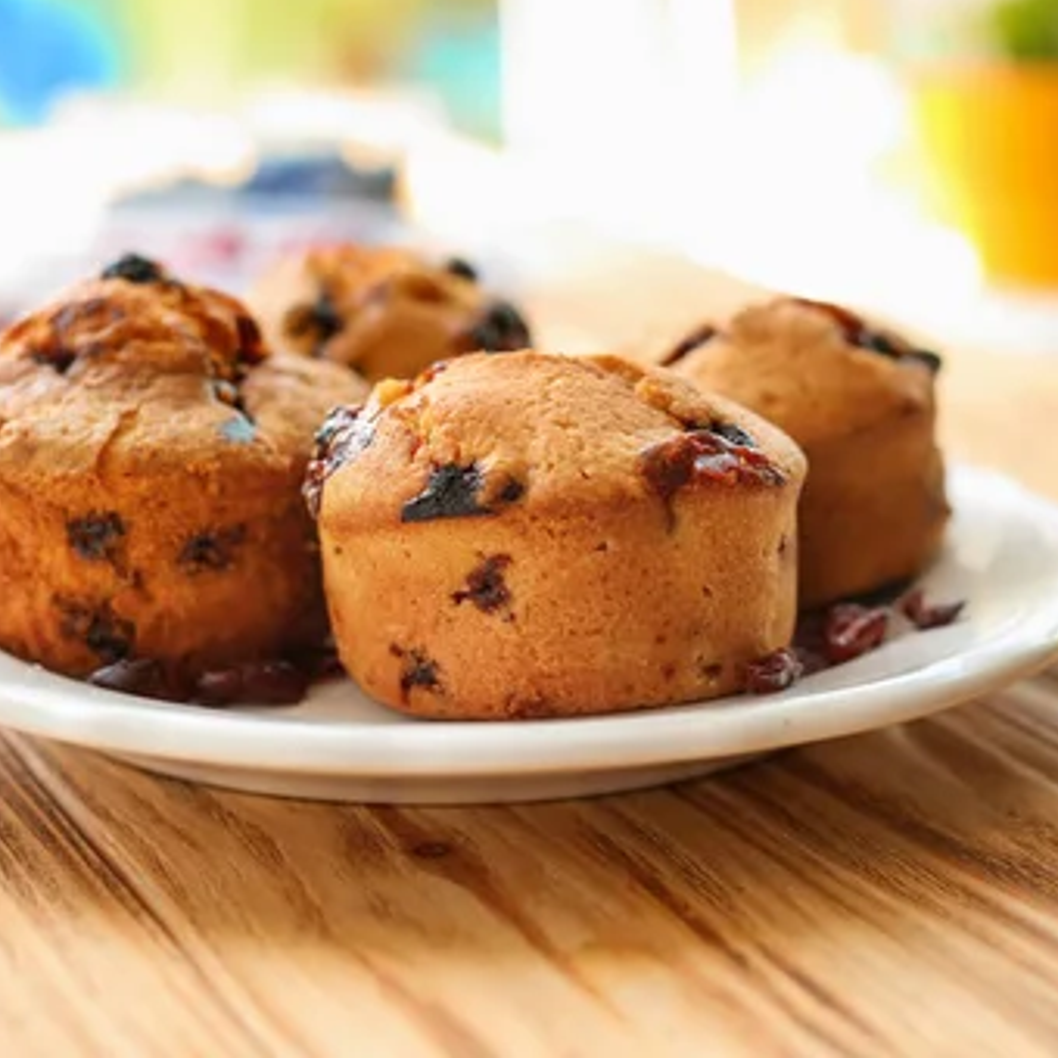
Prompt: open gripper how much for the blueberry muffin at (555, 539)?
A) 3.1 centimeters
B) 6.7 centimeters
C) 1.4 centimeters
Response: B) 6.7 centimeters

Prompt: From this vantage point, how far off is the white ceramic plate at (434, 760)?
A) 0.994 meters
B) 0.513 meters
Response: B) 0.513 meters

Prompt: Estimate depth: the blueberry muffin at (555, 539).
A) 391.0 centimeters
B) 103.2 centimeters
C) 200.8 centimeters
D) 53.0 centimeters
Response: D) 53.0 centimeters

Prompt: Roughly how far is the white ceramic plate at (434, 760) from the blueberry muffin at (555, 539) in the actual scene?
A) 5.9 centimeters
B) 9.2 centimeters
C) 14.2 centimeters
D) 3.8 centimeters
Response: D) 3.8 centimeters

